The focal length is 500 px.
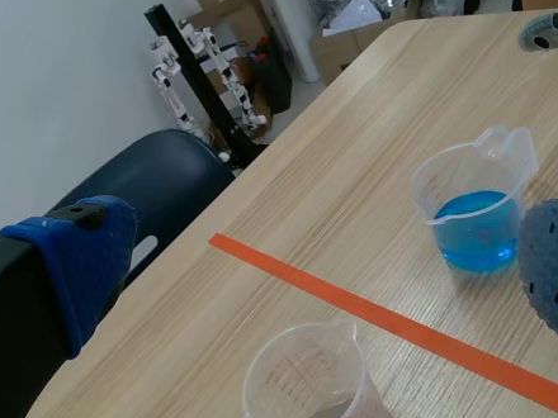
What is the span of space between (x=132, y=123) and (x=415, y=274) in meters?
1.51

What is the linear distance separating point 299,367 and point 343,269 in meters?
0.15

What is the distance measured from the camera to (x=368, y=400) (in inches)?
13.00

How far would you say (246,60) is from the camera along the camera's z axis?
240.4cm

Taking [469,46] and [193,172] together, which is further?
[193,172]

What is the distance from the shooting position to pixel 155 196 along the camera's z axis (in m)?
0.81

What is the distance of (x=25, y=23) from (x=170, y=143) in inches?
37.17

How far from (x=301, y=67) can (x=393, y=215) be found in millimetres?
2104

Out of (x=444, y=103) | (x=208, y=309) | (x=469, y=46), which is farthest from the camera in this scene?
(x=469, y=46)

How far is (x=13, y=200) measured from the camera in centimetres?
124.9

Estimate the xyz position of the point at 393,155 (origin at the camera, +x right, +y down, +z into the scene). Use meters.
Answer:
(0.143, -0.067, 0.626)

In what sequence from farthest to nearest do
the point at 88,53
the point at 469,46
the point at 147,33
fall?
the point at 147,33 > the point at 88,53 > the point at 469,46

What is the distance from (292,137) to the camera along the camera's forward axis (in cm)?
76.9

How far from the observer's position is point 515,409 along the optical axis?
0.35 metres

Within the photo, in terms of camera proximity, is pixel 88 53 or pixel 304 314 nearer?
pixel 304 314

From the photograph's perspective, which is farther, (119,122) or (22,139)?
(119,122)

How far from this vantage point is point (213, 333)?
1.757 ft

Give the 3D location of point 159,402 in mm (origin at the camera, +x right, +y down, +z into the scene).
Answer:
(-122, 196, 498)

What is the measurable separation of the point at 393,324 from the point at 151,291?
33.0 cm

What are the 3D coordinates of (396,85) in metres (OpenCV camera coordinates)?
(0.174, -0.183, 0.745)

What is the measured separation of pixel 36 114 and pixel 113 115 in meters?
0.34

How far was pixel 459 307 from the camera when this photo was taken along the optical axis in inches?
16.89

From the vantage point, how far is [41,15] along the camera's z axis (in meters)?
1.52
